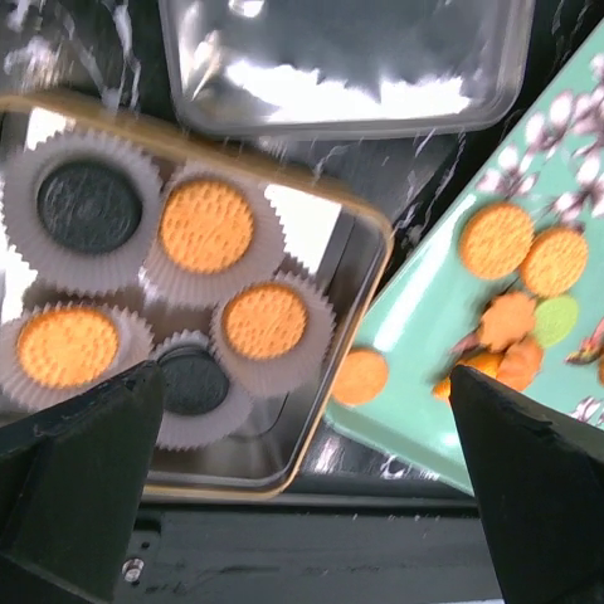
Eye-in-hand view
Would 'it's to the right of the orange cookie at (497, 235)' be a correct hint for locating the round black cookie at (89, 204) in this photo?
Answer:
No.
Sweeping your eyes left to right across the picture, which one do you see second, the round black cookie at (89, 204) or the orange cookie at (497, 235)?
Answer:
The orange cookie.
